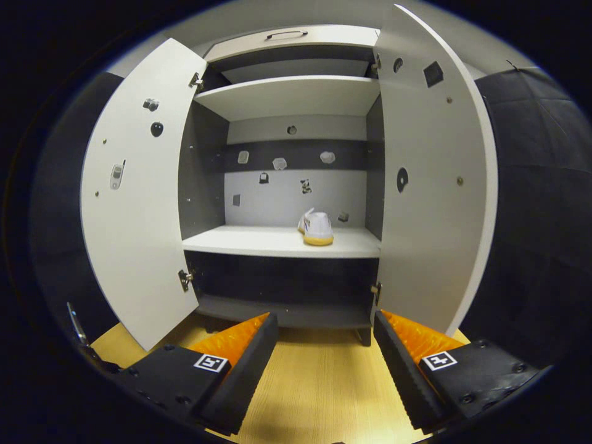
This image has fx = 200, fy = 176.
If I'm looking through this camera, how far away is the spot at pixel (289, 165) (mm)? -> around 617mm
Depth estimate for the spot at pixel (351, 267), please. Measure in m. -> around 0.643m
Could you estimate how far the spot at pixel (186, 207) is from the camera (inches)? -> around 18.1in
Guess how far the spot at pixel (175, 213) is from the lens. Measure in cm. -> around 40.5cm
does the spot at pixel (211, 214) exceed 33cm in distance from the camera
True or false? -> true
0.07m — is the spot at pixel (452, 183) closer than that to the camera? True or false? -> false
